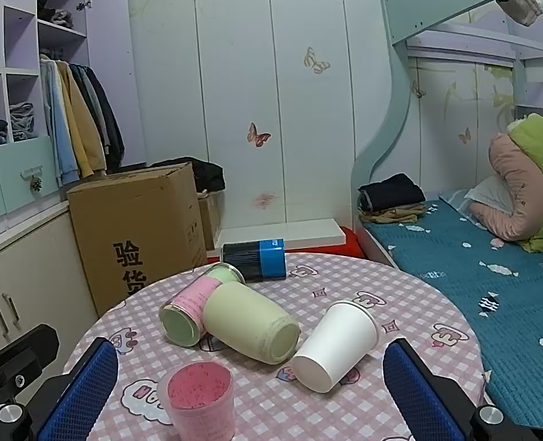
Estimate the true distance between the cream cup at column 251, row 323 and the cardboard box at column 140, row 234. approximately 0.94 metres
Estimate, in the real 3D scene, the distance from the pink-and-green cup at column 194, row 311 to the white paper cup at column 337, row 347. approximately 0.19 metres
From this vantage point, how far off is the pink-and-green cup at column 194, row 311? approximately 0.42 metres
